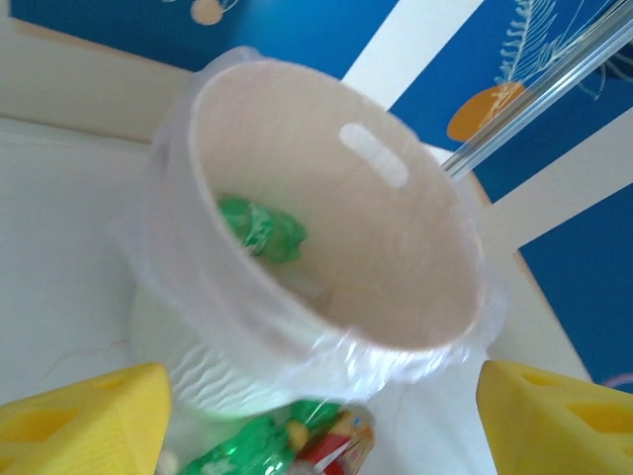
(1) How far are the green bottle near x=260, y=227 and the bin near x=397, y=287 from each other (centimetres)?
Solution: 15.5 centimetres.
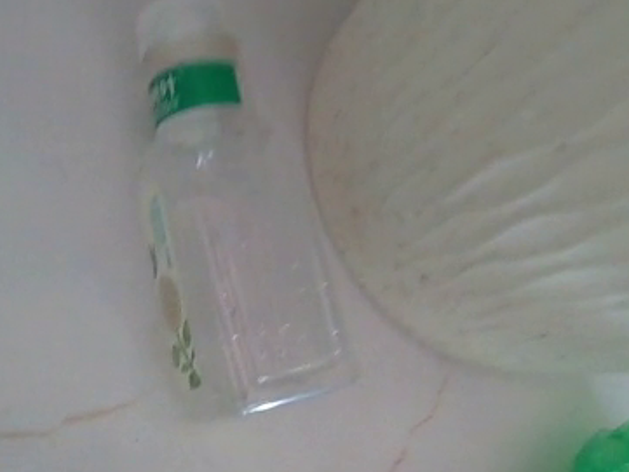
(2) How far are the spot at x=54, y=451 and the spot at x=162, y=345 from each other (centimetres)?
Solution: 5.5 centimetres.
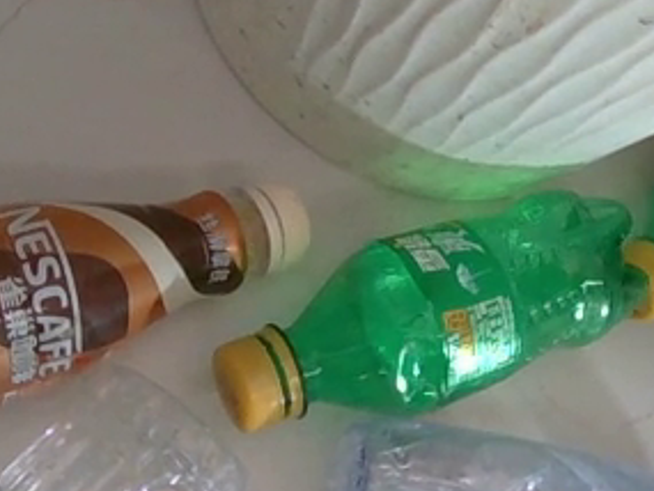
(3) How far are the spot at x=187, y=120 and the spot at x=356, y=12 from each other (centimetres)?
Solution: 10.2 centimetres.
